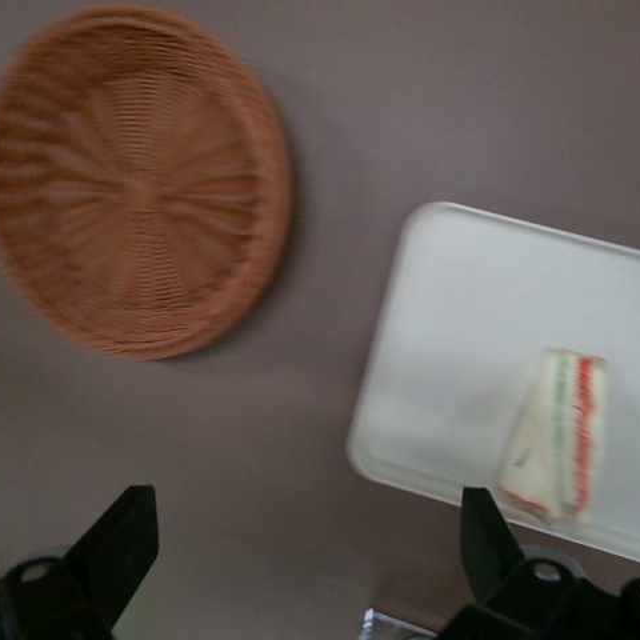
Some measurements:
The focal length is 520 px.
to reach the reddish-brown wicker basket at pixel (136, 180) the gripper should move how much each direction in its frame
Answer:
left 18.6 cm, up 13.4 cm, forward 34.4 cm
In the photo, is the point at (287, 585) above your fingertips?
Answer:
no
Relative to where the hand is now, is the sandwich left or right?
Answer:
right
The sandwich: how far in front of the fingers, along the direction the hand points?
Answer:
28.5 cm
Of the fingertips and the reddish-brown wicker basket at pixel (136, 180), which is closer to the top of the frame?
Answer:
the reddish-brown wicker basket at pixel (136, 180)
